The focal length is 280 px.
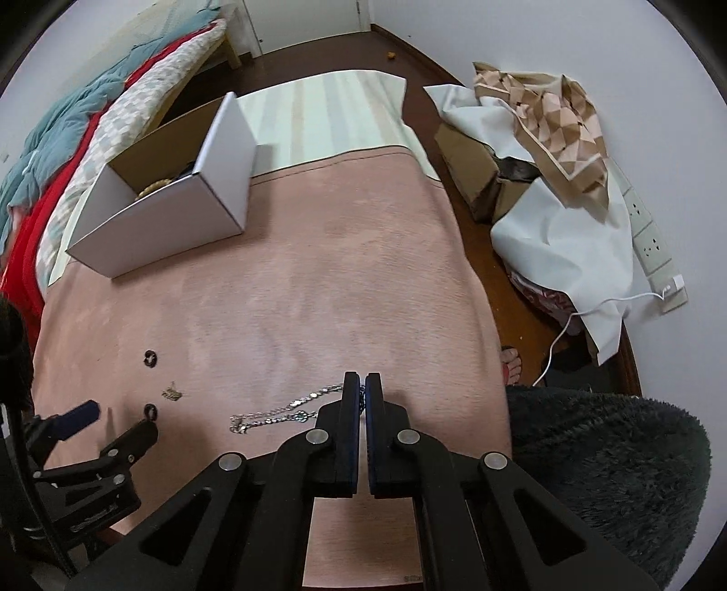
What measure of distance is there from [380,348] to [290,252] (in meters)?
0.091

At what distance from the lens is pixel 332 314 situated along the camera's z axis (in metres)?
0.170

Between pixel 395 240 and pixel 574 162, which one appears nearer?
pixel 395 240

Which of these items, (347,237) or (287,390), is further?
(347,237)

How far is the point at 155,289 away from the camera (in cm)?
19.3

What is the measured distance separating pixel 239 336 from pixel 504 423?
176mm

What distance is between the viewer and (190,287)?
0.189 metres

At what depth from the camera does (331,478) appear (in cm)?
6.6

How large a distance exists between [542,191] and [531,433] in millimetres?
537

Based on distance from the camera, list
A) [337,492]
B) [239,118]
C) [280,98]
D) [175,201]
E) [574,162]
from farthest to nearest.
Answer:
[574,162]
[280,98]
[239,118]
[175,201]
[337,492]

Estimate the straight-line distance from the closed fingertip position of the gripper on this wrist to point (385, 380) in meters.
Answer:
0.028

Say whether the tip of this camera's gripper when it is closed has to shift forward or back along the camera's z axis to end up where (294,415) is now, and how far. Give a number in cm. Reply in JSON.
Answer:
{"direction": "forward", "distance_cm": 2.2}

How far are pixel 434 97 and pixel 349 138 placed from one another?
2.264 ft

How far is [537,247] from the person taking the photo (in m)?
0.481

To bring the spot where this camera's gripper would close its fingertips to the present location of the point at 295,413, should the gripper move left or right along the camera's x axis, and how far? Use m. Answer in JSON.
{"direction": "left", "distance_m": 0.040}

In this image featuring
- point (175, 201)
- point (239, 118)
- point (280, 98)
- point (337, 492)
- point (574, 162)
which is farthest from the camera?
point (574, 162)

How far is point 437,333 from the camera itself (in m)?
0.160

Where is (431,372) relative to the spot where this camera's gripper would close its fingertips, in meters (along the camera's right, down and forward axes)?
(0.038, 0.000, 0.023)

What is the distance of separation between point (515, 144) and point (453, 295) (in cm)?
61.0

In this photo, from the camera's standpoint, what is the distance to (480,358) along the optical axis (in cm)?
15.4

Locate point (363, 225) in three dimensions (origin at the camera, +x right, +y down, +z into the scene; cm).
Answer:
(0.1, -5.8, 19.0)

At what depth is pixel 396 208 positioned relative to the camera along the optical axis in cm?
19.2

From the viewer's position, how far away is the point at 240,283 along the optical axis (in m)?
0.184

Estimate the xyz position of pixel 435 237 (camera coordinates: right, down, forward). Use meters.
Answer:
(0.050, -0.048, 0.181)

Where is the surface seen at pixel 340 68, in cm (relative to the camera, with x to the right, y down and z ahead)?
(-11.4, -128.9, 108.8)

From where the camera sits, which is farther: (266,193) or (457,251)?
(266,193)

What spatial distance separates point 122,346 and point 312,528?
8.39 inches
